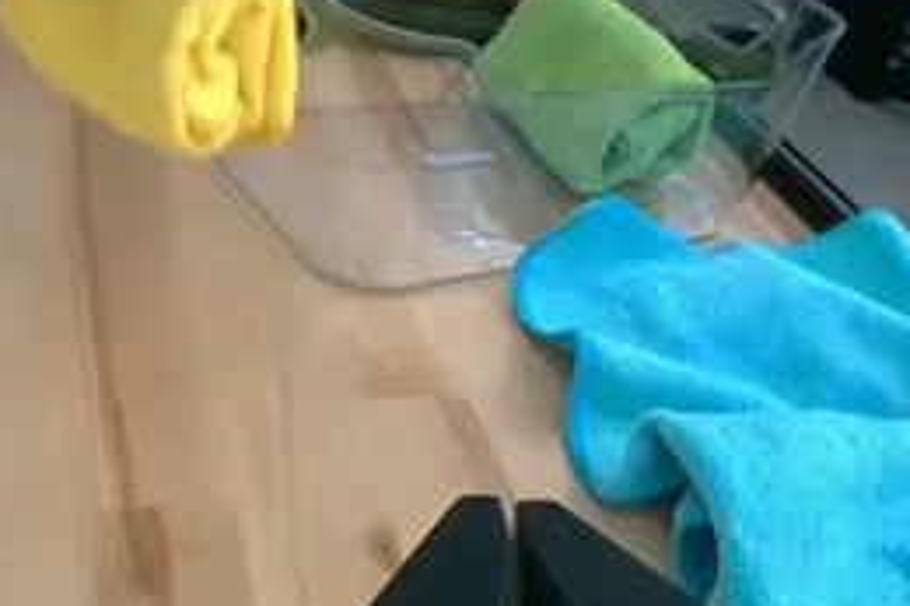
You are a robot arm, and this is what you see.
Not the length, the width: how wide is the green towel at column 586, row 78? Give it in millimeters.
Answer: Approximately 102mm
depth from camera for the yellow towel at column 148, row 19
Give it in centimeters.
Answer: Approximately 33.7cm
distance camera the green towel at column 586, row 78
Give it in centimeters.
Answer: Approximately 50.5cm
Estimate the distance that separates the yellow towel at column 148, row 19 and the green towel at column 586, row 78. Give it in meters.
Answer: Approximately 0.228m
